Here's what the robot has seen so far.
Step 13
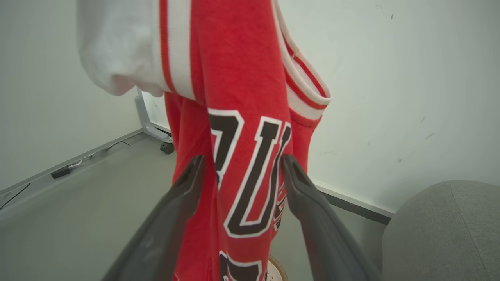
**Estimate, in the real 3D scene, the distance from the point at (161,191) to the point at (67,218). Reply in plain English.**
My estimate is 31 cm.

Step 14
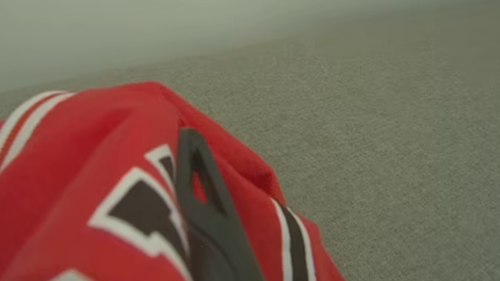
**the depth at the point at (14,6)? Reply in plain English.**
Close to 37 cm.

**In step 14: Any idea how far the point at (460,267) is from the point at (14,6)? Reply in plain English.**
~37 cm

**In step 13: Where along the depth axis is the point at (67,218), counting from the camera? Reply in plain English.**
Roughly 61 cm.

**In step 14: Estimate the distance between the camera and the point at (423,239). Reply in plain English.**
About 22 cm from the camera.

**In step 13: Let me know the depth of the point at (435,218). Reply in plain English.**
34 cm or so.

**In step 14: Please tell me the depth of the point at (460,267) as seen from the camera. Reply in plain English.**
21 cm, roughly.

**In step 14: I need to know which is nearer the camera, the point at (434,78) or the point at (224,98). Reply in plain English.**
I'd say the point at (224,98).

